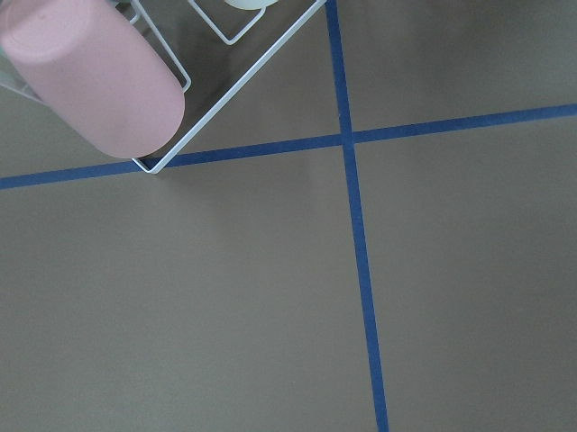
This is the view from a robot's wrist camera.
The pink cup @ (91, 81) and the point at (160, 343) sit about 23 cm from each other.
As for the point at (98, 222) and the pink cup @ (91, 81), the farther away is the point at (98, 222).
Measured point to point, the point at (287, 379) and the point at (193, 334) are 9 cm apart.
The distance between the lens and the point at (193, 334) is 37 cm.
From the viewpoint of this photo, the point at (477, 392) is 36 cm away.
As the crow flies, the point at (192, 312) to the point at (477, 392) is 26 cm.
